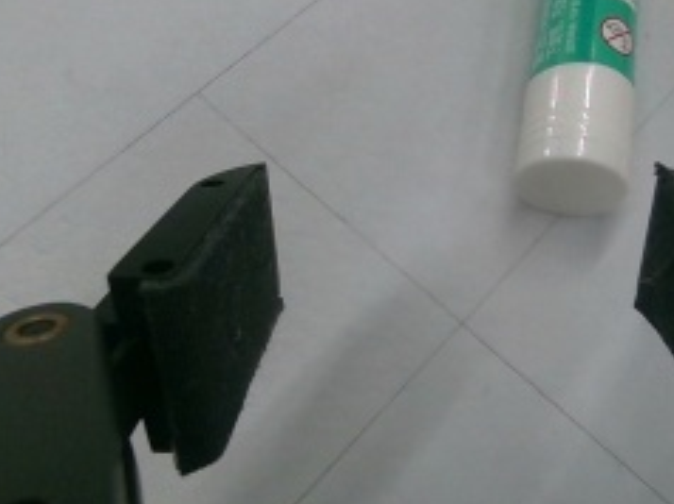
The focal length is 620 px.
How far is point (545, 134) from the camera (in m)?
0.136
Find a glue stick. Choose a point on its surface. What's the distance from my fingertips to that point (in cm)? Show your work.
Where the fingertips would meet: pixel (446, 242), depth ≈ 10.8 cm
Glue stick: pixel (576, 134), depth ≈ 13.3 cm
Ahead = object depth - fingertip depth = 13.3 - 10.8 = 2.5 cm
Right of the fingertips ≈ 2.9 cm
Down from the fingertips ≈ -2.5 cm
Straight-line distance = √(ahead² + right² + down²) = √(2.5² + 2.9² + (-2.5)²) = 4.6 cm
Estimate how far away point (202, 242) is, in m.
0.082
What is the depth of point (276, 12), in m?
0.173
